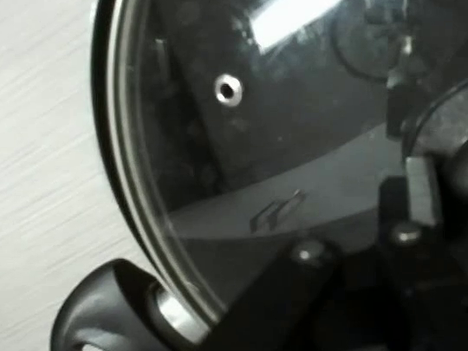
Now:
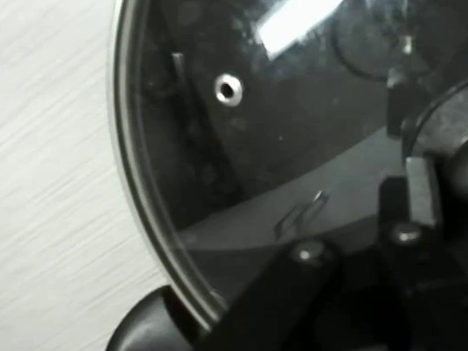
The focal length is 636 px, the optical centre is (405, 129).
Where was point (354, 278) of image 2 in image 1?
on the gripper
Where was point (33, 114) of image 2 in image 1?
[0, 83]
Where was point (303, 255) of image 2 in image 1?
on the gripper
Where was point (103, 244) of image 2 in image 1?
[63, 214]
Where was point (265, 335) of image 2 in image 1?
on the gripper
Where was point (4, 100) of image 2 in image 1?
out of view
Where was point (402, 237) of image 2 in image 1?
on the gripper
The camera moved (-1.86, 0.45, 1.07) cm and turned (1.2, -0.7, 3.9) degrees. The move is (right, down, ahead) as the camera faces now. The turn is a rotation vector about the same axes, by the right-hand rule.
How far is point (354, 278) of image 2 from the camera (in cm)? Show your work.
Same point in image 1: it moves with the camera, so can't triangulate
Depth by eye ~ 11.9 cm
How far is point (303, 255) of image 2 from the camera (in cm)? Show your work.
Same point in image 1: it moves with the camera, so can't triangulate
Depth by eye ~ 11.5 cm
